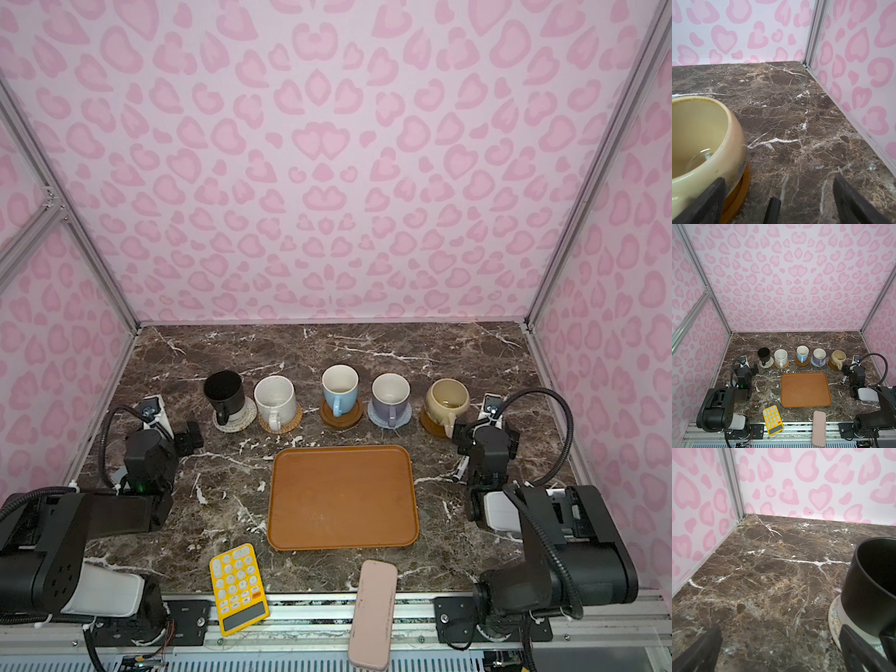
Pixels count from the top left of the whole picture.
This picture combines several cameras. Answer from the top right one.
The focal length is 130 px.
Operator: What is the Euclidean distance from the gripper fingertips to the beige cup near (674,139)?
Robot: 0.130 meters.
